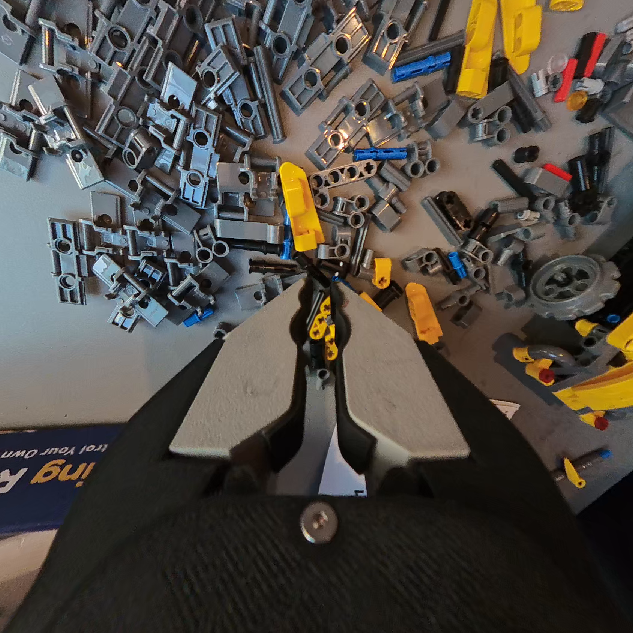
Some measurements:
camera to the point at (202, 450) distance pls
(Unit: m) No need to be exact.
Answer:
I'd estimate 0.07 m.
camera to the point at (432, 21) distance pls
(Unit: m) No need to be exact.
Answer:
I'd estimate 0.12 m.
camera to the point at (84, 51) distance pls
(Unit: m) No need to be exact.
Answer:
I'd estimate 0.11 m.
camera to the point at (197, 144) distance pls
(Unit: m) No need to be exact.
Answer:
I'd estimate 0.12 m.
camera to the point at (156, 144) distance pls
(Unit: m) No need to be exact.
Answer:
I'd estimate 0.12 m.
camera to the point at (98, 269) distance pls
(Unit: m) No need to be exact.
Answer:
I'd estimate 0.14 m.
